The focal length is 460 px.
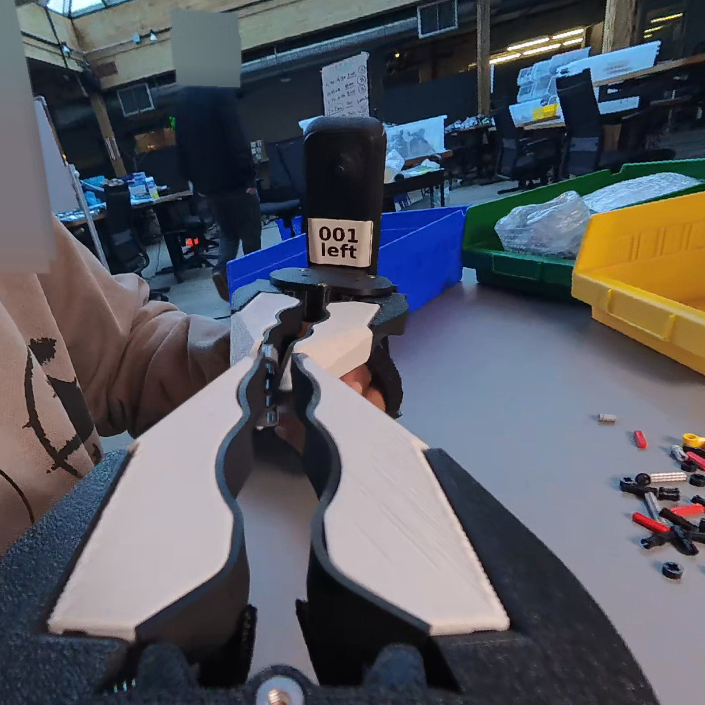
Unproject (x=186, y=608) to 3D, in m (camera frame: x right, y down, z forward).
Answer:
(-0.024, 0.036, 0.059)

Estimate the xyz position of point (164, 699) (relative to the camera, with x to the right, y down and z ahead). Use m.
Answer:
(-0.021, 0.039, 0.045)

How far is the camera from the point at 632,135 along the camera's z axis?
3501 mm

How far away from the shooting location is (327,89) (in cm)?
229.8

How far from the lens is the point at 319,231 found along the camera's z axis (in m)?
0.288

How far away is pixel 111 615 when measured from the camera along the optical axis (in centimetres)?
5.6

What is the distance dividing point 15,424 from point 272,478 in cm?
17.2

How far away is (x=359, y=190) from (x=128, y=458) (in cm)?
22.0

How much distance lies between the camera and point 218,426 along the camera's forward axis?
9.7 cm

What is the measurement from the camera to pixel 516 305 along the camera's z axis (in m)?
0.603

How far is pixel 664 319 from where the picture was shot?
40.0 cm

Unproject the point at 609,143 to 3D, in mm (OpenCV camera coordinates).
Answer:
(1721, -1414, 3756)

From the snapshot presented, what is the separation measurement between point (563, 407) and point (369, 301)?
0.687 feet

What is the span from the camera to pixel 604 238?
0.507 m

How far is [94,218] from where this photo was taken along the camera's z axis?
338.2 cm
